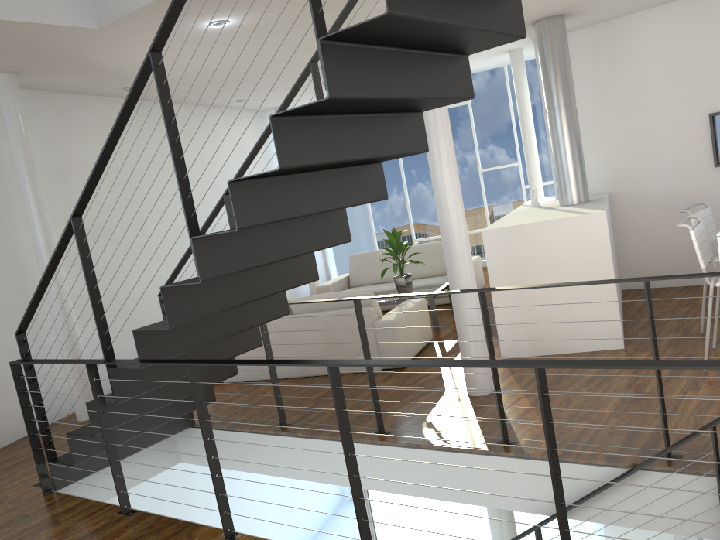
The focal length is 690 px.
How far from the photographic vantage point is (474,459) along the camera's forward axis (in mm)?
3054

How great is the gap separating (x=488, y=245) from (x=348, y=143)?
208cm

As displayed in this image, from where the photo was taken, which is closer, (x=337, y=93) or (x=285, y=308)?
(x=337, y=93)

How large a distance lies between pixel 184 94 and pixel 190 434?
3.50 m

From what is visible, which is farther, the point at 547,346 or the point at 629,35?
the point at 629,35

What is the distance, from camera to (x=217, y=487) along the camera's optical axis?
2.61 meters

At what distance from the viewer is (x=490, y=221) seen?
874 centimetres

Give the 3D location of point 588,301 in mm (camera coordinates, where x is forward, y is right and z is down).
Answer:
(4172, 1392, 192)

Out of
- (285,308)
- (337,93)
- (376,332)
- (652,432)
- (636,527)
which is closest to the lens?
(337,93)

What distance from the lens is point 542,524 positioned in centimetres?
285

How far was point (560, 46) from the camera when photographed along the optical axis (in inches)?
195

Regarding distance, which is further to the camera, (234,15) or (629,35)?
(629,35)

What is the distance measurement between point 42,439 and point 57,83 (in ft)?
9.33

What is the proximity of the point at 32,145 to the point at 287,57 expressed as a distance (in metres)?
2.10

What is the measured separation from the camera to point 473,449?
10.0ft

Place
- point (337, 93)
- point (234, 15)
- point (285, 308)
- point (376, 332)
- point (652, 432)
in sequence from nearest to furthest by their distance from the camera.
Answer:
point (337, 93), point (652, 432), point (285, 308), point (234, 15), point (376, 332)

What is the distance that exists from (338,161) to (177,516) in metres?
4.60

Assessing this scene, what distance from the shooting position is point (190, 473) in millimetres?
6177

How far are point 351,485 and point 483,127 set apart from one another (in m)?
7.04

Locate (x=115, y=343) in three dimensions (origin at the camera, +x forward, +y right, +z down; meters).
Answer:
(5.61, -1.99, 0.60)

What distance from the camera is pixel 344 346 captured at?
473cm

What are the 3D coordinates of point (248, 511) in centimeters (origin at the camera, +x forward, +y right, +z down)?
(694, -113, 246)

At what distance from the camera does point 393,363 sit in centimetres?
199
